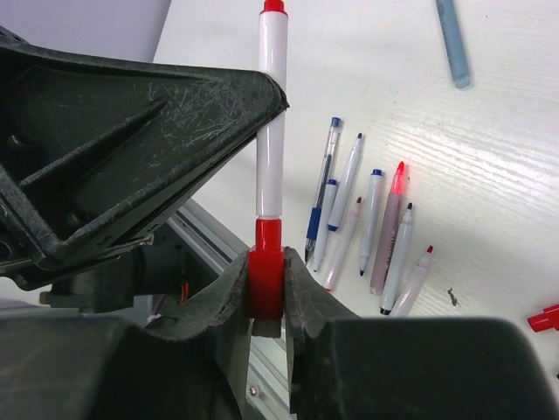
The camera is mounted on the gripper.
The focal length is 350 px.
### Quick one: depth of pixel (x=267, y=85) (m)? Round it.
0.11 metres

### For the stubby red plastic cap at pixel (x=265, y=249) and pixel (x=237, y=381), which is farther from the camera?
the stubby red plastic cap at pixel (x=265, y=249)

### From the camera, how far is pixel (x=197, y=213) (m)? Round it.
0.46 metres

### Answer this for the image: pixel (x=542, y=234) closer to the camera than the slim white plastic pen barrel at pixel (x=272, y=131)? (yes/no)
no

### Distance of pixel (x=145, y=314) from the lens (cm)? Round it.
50 centimetres

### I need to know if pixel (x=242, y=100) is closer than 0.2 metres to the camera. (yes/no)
yes

